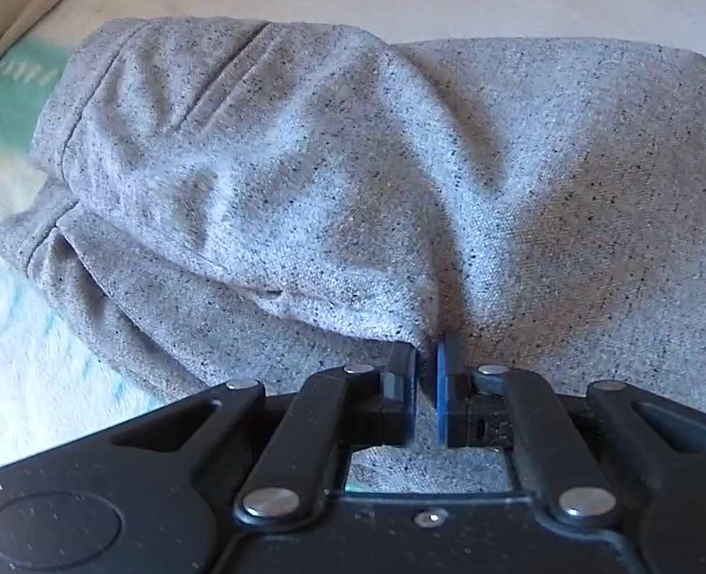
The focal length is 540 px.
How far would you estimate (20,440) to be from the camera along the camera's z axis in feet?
0.71

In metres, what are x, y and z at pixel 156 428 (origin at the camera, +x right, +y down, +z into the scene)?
(-0.034, 0.024, 0.085)

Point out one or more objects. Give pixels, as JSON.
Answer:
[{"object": "grey speckled pants", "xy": [499, 196]}]

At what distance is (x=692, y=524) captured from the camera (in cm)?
5.1

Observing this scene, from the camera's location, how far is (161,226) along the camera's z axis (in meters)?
0.19

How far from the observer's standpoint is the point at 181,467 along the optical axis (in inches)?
2.75

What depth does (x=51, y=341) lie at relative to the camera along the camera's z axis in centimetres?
23.8

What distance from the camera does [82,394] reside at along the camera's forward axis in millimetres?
224

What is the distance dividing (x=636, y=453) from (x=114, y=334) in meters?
0.18

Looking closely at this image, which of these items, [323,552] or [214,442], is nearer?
[323,552]

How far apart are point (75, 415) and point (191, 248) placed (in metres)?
0.11

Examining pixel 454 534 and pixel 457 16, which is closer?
pixel 454 534

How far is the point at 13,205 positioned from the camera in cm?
28.4

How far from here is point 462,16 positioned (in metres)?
0.32

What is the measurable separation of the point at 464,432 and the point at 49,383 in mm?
211

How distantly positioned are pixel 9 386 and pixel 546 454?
25.9 cm

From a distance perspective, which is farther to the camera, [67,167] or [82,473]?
[67,167]

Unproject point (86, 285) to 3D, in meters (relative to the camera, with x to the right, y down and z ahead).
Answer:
(-0.112, 0.002, 0.205)
